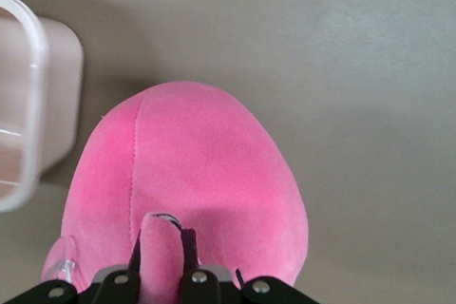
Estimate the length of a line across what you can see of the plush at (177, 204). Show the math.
Physical size ≈ 13.2 cm
Edges: (48, 260), (283, 159)
Apparent size = √((283 - 48)² + (260 - 159)²) = 256 px
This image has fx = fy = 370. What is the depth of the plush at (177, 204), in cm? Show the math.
Depth = focal length × physical size / apparent size = 370 × 13.2 / 256 = 19.1 cm
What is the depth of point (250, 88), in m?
0.47
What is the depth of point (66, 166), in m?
0.53
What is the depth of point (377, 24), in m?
0.42
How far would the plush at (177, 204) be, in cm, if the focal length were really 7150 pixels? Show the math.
Depth = focal length × physical size / apparent size = 7150 × 13.2 / 256 = 368.7 cm
